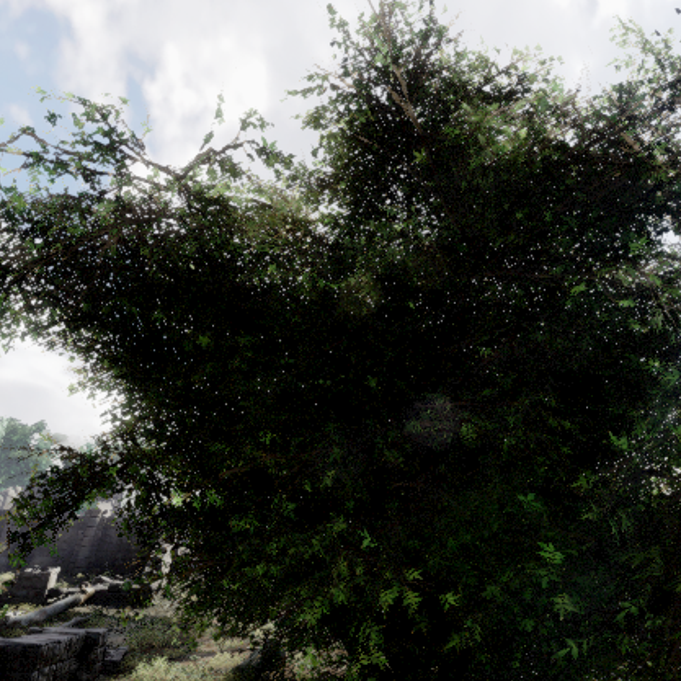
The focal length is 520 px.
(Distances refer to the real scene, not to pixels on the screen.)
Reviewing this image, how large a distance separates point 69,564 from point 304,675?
81.3 ft

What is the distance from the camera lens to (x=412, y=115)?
2.43m

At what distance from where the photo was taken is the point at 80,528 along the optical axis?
35871mm

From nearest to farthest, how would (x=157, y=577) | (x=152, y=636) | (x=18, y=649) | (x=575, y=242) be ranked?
(x=575, y=242) < (x=157, y=577) < (x=18, y=649) < (x=152, y=636)

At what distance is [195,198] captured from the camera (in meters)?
3.26

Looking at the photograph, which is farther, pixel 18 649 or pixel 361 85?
pixel 18 649

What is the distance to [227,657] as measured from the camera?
57.6ft

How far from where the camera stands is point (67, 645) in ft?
37.5

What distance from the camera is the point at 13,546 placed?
34343 millimetres

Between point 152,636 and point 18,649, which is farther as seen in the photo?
point 152,636

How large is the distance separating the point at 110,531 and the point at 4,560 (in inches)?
225

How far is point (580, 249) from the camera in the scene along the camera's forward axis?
2685mm

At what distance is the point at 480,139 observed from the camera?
7.87ft

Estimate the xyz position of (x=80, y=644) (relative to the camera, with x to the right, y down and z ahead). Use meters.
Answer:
(-5.75, 6.85, 12.37)

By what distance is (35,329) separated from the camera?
4.01 metres

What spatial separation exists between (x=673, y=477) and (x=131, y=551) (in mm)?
39487

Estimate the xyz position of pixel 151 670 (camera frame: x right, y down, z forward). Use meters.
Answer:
(-5.51, 9.82, 16.11)

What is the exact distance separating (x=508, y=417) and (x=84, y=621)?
25.6 meters

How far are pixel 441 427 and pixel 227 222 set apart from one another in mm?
1791

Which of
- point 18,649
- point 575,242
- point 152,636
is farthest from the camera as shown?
point 152,636

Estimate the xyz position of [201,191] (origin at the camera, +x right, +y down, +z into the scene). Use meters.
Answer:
(-0.84, -0.94, 3.41)

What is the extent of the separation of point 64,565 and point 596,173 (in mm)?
40178
